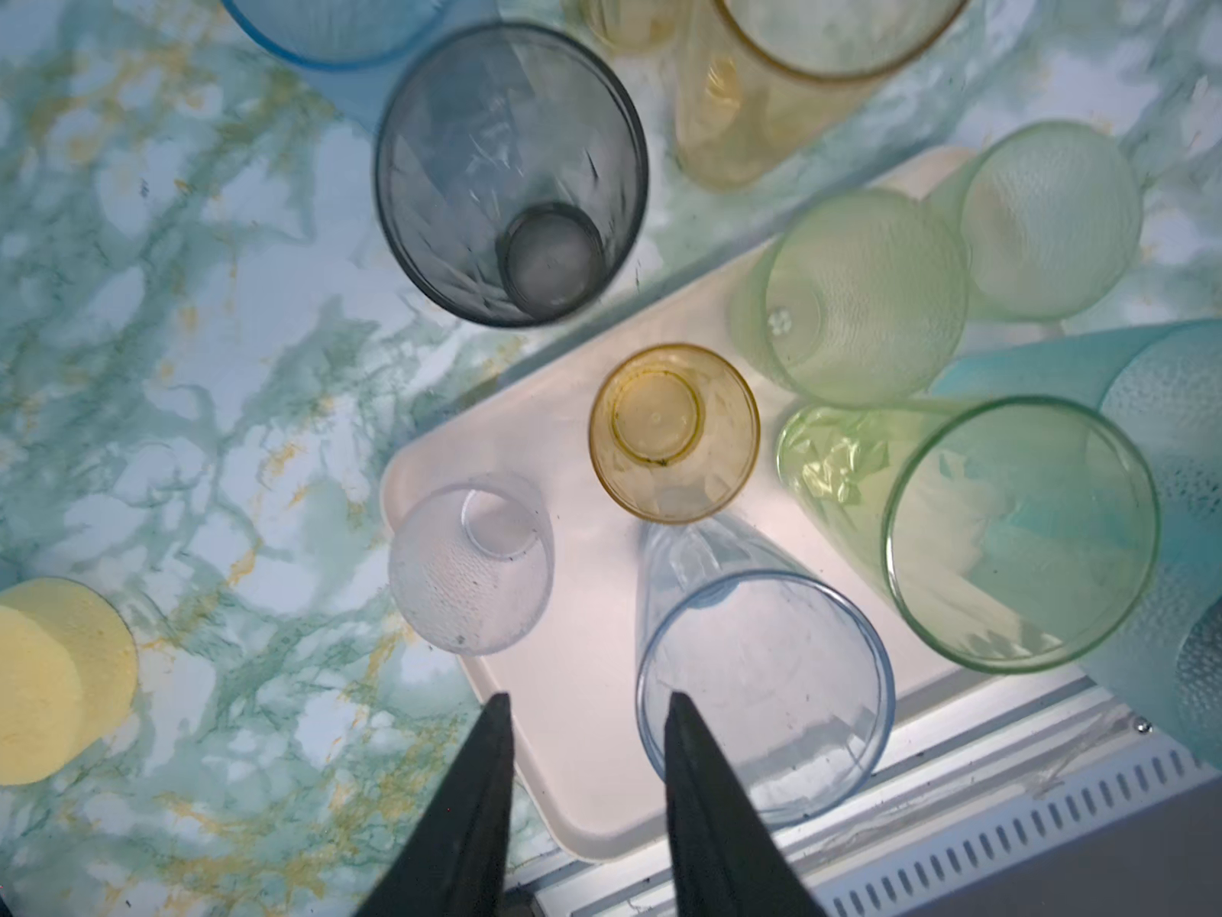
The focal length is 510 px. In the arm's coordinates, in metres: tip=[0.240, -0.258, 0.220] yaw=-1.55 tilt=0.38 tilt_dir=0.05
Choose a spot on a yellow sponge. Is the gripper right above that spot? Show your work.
Yellow sponge: at (26, 660)
Going straight down, the gripper lands at: (582, 487)
Error right in the image ≈ -0.314 m
Error up in the image ≈ -0.085 m
Image right, in the arm's axes = (cos(yaw), sin(yaw)) = (cos(-1.55), sin(-1.55)) = (0.021, -1.000)
Image up, in the arm's axes = (-sin(yaw), cos(yaw)) = (1.000, 0.021)
Move = error right × image right + error up × image up = -0.314 × (0.021, -1.000) + (-0.085) × (1.000, 0.021) = (-0.092, 0.312) m
New position = tip + move = (0.240, -0.258) + (-0.092, 0.312) = (0.148, 0.054) m
Distance to move = √((-0.092)² + 0.312²) = 0.325 m
Lined up (within 0.02 m)? 0.325 ≥ 0.02, so no
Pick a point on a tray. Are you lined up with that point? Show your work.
Tray: at (565, 673)
Going straight down, the gripper lands at: (582, 487)
Error right in the image ≈ -0.011 m
Error up in the image ≈ -0.109 m
Image right, in the arm's axes = (cos(yaw), sin(yaw)) = (cos(-1.55), sin(-1.55)) = (0.021, -1.000)
Image up, in the arm's axes = (-sin(yaw), cos(yaw)) = (1.000, 0.021)
Move = error right × image right + error up × image up = -0.011 × (0.021, -1.000) + (-0.109) × (1.000, 0.021) = (-0.109, 0.009) m
New position = tip + move = (0.240, -0.258) + (-0.109, 0.009) = (0.131, -0.249) m
Distance to move = √((-0.109)² + 0.009²) = 0.109 m
Lined up (within 0.02 m)? 0.109 ≥ 0.02, so no
